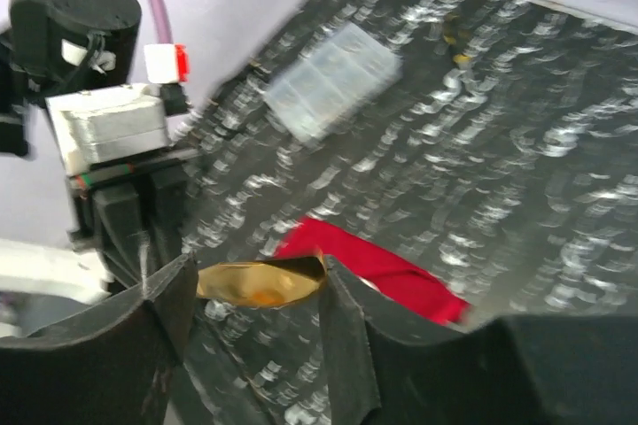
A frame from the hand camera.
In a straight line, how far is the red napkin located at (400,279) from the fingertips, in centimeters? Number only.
38.4
